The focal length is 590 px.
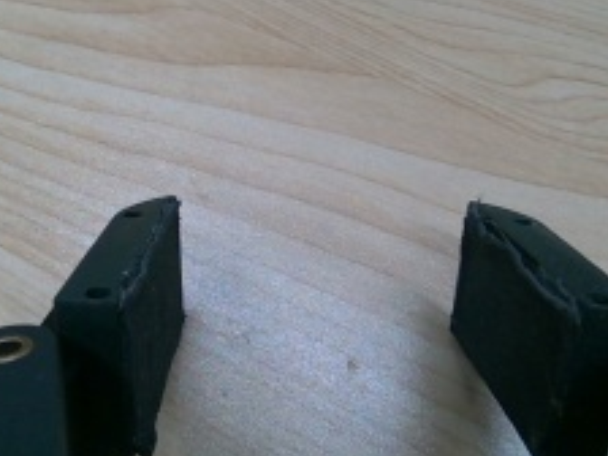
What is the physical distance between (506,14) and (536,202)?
0.067 m

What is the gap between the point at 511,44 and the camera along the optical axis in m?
0.160

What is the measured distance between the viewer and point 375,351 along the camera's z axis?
0.106m

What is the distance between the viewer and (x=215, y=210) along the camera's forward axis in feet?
0.399

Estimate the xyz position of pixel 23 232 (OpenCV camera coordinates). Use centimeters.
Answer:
(-5.6, 0.1, 11.5)

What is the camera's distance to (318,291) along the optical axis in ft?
0.368

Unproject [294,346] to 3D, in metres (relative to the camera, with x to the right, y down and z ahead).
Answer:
(-0.002, 0.021, 0.105)

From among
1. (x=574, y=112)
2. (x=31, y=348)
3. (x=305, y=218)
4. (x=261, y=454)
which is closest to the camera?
(x=31, y=348)

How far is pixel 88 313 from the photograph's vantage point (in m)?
0.065

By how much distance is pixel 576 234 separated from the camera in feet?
0.409

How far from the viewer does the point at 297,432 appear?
97mm

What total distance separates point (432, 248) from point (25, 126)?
0.094m

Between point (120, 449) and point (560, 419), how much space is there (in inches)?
2.06

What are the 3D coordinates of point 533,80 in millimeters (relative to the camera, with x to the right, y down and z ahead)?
(58, -38, 152)

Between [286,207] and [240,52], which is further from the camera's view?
[240,52]

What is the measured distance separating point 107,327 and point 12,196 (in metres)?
0.069

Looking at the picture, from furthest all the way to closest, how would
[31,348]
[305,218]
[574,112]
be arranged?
[574,112] > [305,218] > [31,348]

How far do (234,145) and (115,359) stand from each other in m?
0.074

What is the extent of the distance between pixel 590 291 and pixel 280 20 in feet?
0.387

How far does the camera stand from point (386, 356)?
0.347 ft

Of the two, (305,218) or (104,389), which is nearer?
(104,389)

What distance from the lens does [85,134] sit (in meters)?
0.131

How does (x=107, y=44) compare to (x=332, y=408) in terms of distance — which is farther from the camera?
(x=107, y=44)
